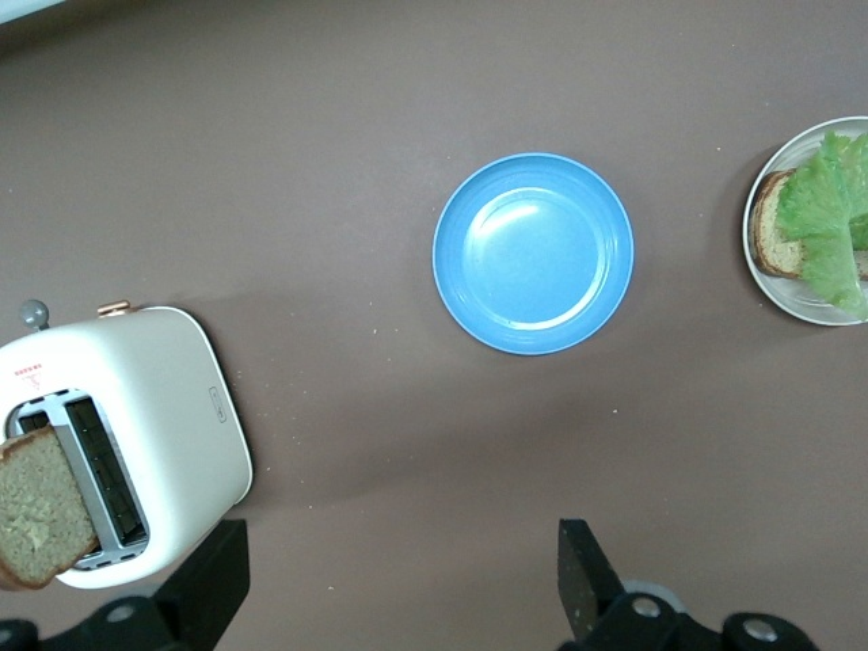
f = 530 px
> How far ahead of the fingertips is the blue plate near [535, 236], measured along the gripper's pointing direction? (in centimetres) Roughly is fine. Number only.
38
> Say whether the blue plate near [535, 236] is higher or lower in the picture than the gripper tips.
higher
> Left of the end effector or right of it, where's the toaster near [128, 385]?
left
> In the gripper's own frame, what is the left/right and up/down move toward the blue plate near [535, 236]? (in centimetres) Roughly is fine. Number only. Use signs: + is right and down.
(11, -13)
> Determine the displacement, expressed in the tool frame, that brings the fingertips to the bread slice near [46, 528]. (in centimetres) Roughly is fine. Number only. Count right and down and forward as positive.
(-29, 11, 22)
